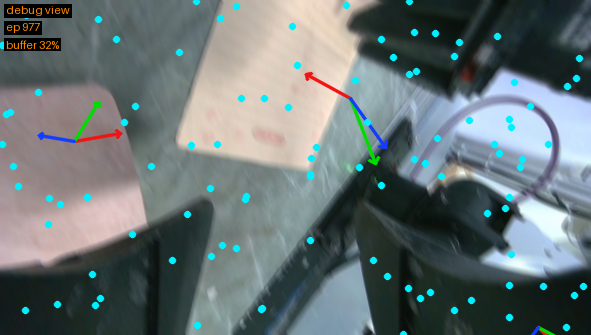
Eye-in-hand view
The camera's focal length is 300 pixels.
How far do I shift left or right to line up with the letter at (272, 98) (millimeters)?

left: 11

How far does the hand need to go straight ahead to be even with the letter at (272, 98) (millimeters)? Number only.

93

